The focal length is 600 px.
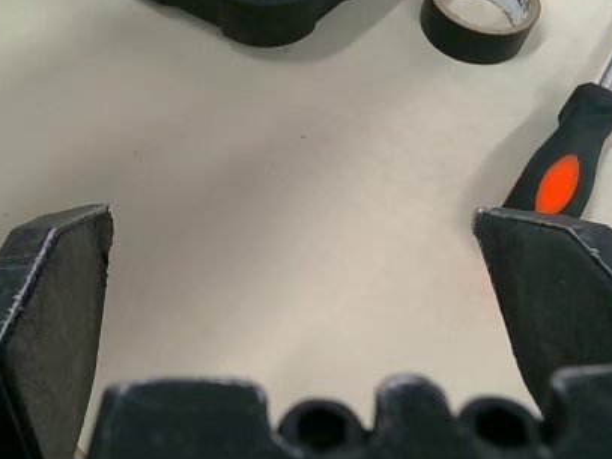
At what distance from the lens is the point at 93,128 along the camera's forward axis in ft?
0.742

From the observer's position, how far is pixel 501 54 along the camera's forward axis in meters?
0.258

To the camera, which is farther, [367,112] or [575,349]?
[367,112]

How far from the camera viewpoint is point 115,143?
0.224 metres

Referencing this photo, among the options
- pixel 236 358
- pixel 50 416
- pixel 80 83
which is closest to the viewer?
pixel 50 416

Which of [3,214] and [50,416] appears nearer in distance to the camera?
[50,416]

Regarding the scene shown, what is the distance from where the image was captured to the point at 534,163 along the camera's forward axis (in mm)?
231

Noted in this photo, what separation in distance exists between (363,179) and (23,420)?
0.587ft

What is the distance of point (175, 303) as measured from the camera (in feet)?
0.636

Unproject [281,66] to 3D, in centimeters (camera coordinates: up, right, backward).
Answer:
(7.0, -1.0, -25.2)

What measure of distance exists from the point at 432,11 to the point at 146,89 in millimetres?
129

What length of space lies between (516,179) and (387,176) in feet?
0.160

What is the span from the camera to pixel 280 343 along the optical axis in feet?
0.626

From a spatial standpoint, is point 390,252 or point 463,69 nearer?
point 390,252

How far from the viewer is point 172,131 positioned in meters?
0.230

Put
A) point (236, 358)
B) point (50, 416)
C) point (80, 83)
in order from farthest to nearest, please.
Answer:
point (80, 83) → point (236, 358) → point (50, 416)

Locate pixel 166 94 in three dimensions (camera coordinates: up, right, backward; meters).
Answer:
(0.056, -0.057, -0.239)

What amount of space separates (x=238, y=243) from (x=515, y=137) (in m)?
0.119

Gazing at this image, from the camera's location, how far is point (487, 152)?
23.7 cm

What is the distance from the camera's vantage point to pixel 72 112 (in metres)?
0.230

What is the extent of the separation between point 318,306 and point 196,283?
0.041 m

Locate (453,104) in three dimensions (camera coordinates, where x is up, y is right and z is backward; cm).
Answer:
(5.2, 6.0, -24.9)

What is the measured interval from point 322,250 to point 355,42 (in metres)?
0.106
